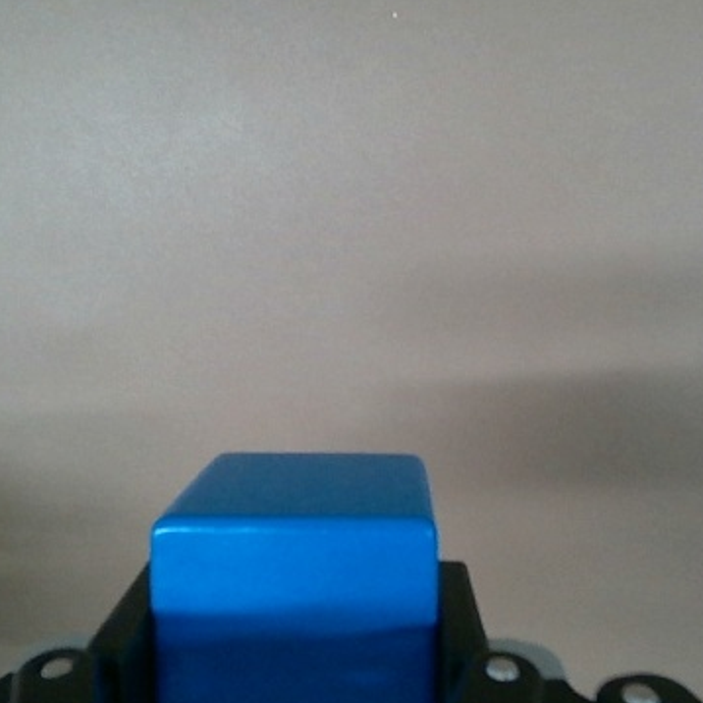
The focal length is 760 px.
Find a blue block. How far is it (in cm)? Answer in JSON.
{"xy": [291, 560], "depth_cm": 12.8}
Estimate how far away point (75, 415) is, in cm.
38.3
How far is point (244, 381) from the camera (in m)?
0.371
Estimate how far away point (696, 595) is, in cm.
36.5
